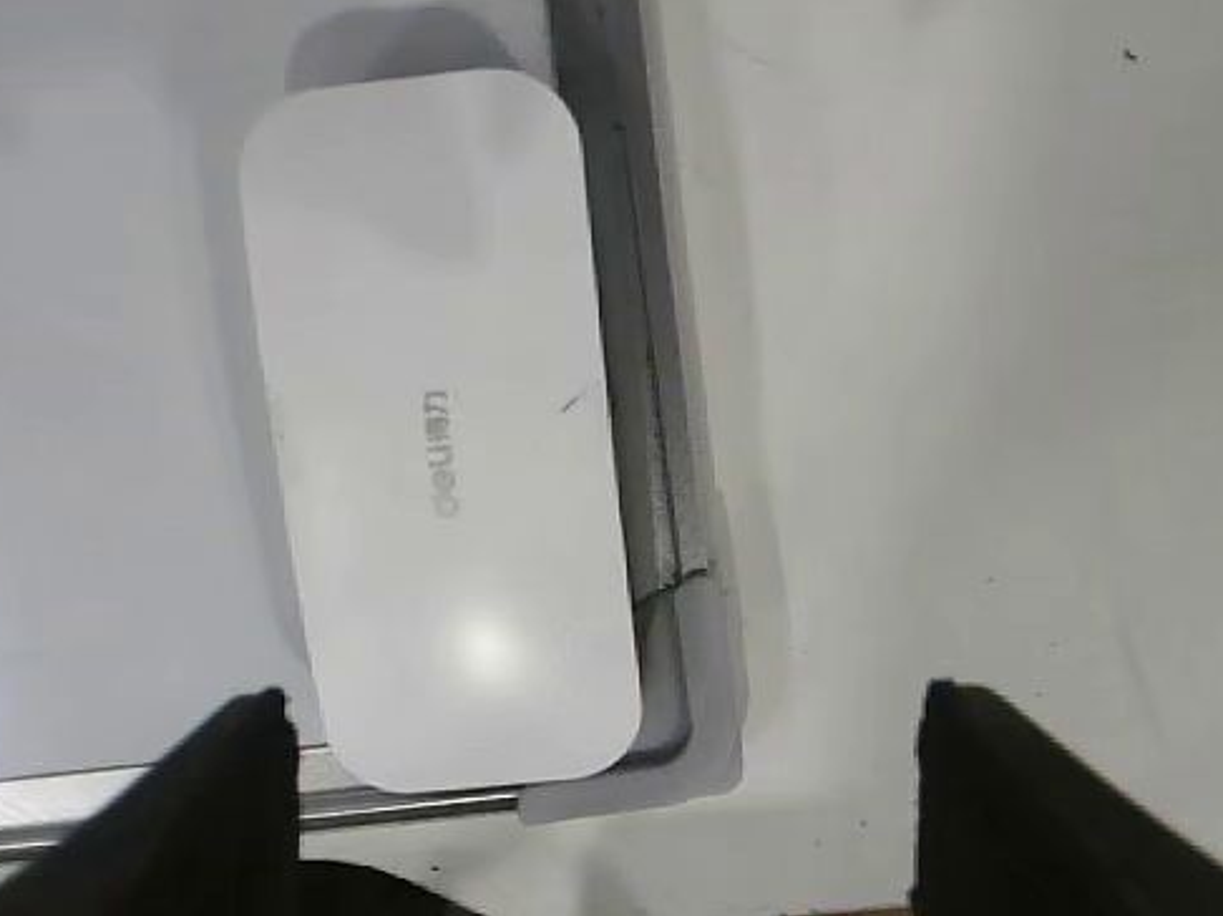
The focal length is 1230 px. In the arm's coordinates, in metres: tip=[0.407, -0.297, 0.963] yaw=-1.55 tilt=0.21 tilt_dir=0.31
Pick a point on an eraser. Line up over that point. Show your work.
Eraser: at (444, 429)
Going straight down, the gripper lands at: (624, 521)
Gap right in the picture ≈ -0.033 m
Gap up in the picture ≈ 0.017 m
Picture right, in the arm's axes = (cos(yaw), sin(yaw)) = (cos(-1.55), sin(-1.55)) = (0.021, -1.000)
Picture up, in the arm's axes = (-sin(yaw), cos(yaw)) = (1.000, 0.021)
Move = gap right · picture right + gap up · picture up = -0.033 · (0.021, -1.000) + 0.017 · (1.000, 0.021) = (0.016, 0.033) m
New position = tip + move = (0.407, -0.297) + (0.016, 0.033) = (0.423, -0.264) m
Length of the move = √(0.016² + 0.033²) = 0.037 m
Already lined up (within 0.02 m)? 0.037 ≥ 0.02, so no
